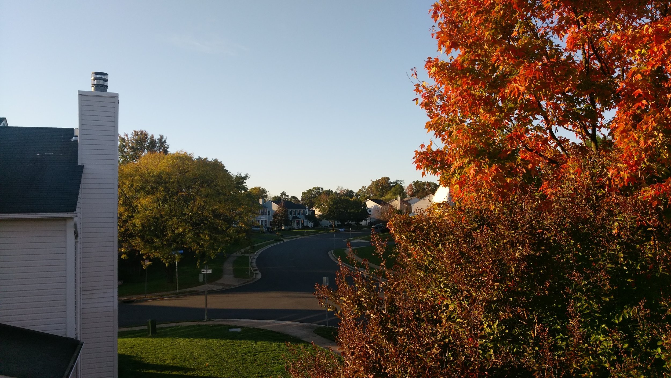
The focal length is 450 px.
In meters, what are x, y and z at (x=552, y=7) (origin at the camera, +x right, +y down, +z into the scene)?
(3.56, -2.97, 7.31)

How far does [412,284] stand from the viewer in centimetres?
511

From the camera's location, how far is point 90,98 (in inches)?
463

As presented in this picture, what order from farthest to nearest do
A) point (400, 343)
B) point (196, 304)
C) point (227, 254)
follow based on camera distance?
point (227, 254)
point (196, 304)
point (400, 343)

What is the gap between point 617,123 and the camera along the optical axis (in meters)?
5.81

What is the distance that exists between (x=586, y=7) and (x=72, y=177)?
36.4 feet

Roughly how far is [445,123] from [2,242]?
9.13 metres

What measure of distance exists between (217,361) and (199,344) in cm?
260

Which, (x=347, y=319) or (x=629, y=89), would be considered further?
(x=629, y=89)

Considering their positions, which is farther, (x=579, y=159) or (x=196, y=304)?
(x=196, y=304)

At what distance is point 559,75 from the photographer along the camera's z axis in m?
6.40

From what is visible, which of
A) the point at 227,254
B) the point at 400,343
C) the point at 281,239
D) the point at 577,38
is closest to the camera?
the point at 400,343

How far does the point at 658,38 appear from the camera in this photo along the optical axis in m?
5.39

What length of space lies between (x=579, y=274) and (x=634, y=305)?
0.98 metres

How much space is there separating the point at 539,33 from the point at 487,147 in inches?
94.1

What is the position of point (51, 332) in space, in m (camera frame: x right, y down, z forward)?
(-5.98, 3.02, 9.38)

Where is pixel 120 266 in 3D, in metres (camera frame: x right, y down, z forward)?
(-17.93, 6.43, 37.16)

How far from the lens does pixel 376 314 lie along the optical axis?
14.4 feet

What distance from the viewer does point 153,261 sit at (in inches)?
1676

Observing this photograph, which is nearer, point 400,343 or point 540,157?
point 400,343

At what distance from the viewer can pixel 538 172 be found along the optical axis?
6.69m

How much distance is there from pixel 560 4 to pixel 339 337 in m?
6.12

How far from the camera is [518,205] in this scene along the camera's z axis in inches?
203
